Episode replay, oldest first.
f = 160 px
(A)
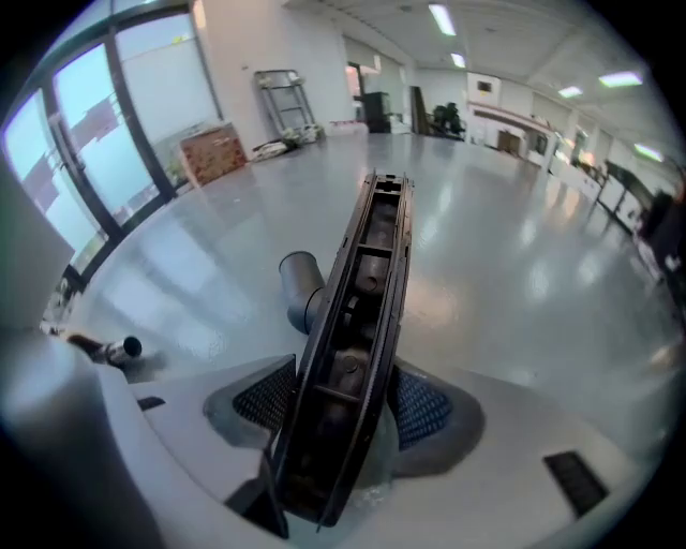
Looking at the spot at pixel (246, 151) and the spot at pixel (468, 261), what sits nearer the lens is the spot at pixel (468, 261).
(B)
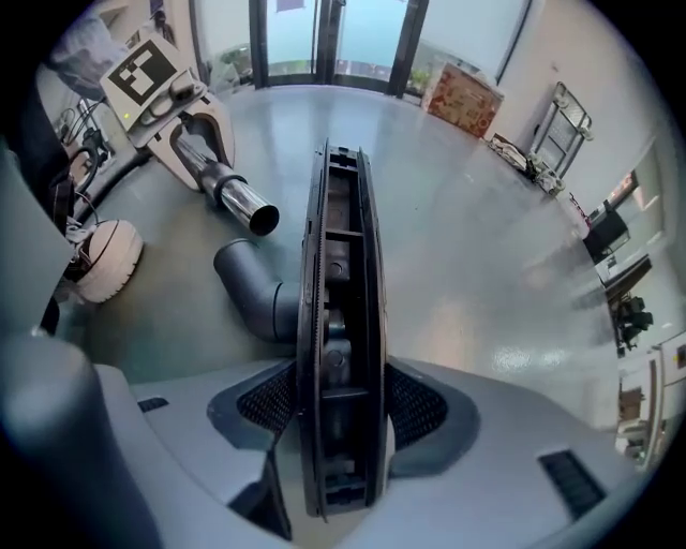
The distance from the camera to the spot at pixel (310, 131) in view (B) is 295 millimetres.
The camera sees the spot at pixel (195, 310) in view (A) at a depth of 170 millimetres.
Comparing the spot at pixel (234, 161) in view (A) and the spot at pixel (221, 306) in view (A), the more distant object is the spot at pixel (234, 161) in view (A).
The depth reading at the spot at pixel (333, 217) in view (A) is 258 millimetres.
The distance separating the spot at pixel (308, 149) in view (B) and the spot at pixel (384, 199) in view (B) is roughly 182 millimetres.
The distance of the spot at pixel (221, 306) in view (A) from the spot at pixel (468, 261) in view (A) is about 304 millimetres.
